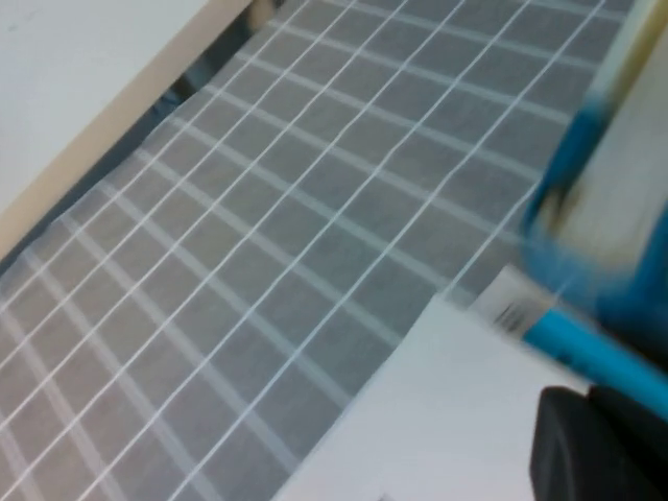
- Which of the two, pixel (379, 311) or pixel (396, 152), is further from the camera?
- Pixel (396, 152).
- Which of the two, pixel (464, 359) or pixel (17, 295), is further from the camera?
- Pixel (17, 295).
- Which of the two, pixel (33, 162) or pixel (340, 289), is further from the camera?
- Pixel (33, 162).
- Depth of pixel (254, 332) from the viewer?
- 360 millimetres.
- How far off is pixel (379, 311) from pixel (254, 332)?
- 74 millimetres.
